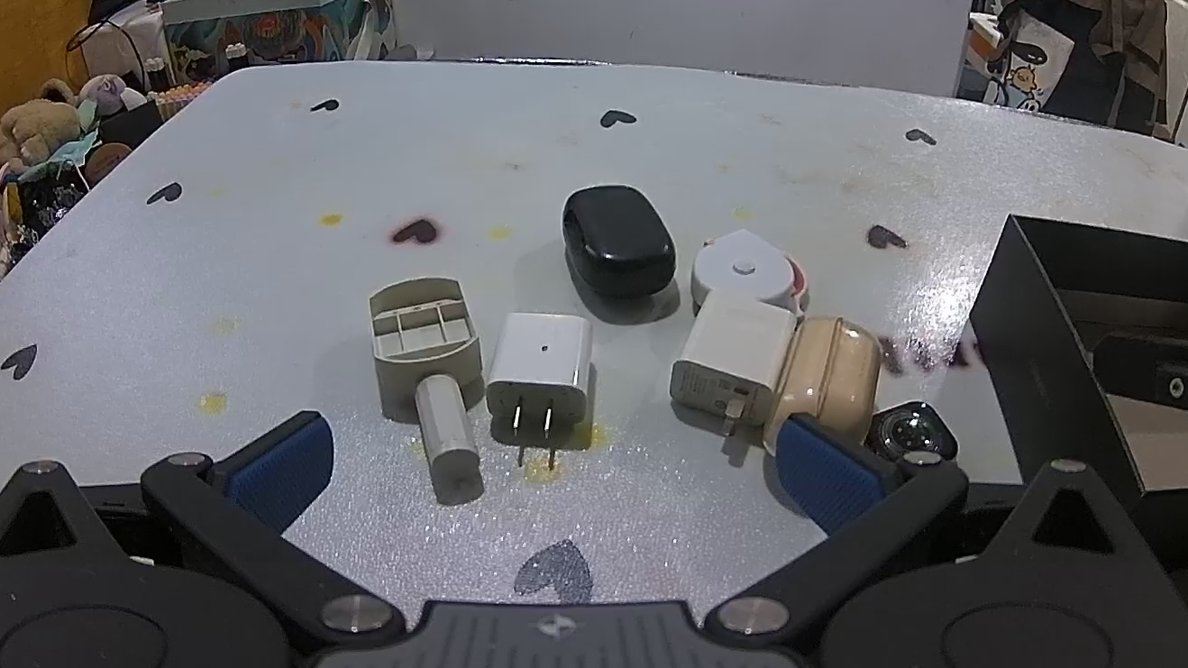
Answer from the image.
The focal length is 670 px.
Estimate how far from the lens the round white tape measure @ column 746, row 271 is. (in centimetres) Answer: 32
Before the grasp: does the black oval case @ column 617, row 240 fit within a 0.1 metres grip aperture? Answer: Yes
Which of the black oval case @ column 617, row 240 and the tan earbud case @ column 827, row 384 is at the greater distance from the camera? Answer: black oval case
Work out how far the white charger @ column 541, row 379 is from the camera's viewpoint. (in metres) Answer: 0.27
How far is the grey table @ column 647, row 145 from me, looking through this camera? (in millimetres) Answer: 477
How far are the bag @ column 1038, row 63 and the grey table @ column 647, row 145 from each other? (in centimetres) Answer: 108
